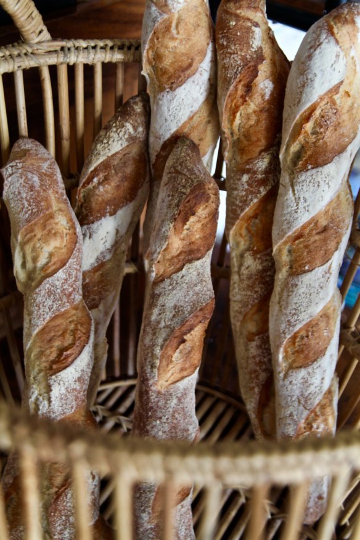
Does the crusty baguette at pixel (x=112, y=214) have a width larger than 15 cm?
No.

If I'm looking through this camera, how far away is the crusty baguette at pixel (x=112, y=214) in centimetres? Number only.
85.0

